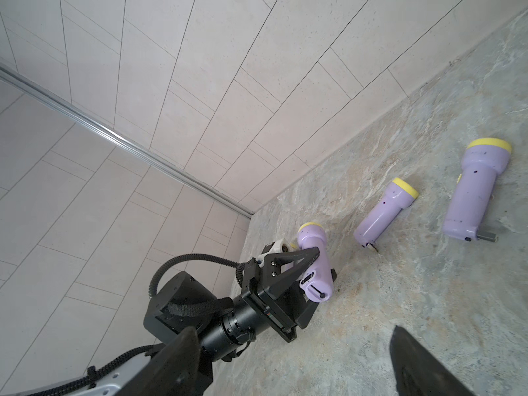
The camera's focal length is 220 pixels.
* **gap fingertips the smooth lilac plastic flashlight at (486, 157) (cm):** 31.7
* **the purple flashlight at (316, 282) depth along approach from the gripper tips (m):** 0.136
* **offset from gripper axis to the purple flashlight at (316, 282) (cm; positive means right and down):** 2.9, 10.0
